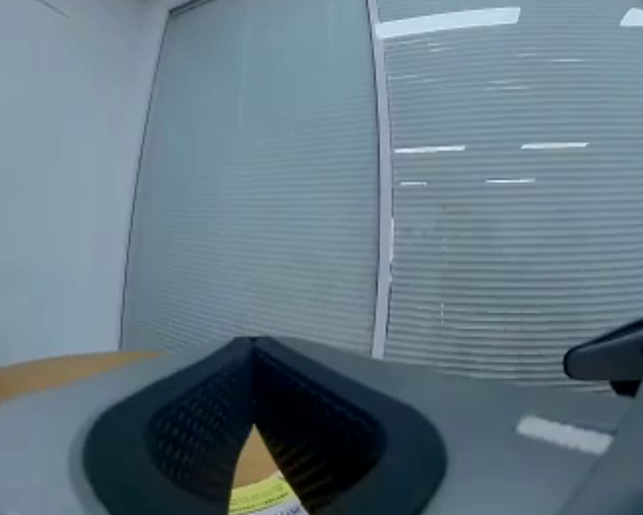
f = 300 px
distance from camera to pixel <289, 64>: 1.004 meters
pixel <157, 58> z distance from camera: 1.201 meters
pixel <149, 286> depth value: 1.163 meters
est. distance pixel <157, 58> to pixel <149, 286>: 1.212 meters
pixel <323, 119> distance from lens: 0.967 meters
